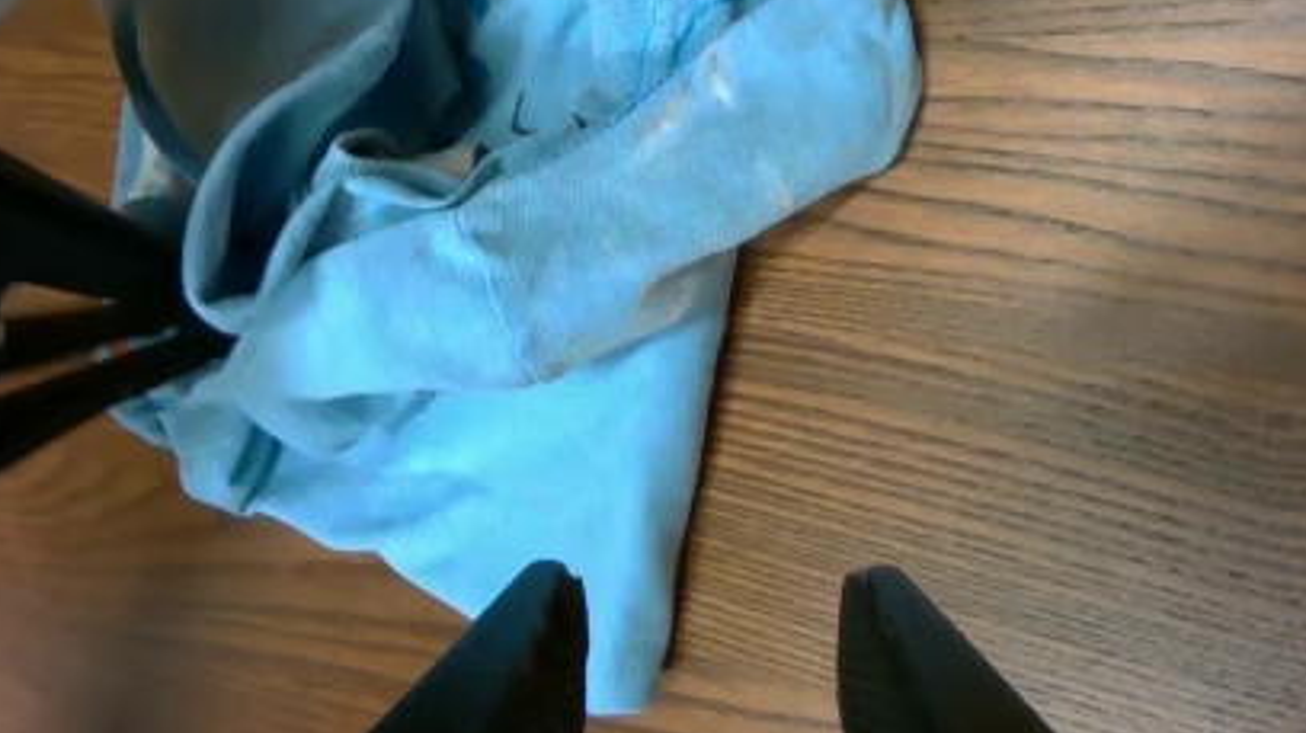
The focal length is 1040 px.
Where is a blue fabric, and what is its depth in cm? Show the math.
Pixel: (507, 62)
Edges: (113, 34), (725, 312)
Size in the image = sqrt((725 - 113)^2 + (312 - 34)^2) = 672 px
Actual size ≈ 16.6 cm
Distance from the camera = focal length * actual size / size in the image = 1040 * 16.6 / 672 = 25.7 cm
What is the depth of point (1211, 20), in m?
0.202
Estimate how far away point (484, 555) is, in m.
0.294
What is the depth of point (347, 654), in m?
0.351
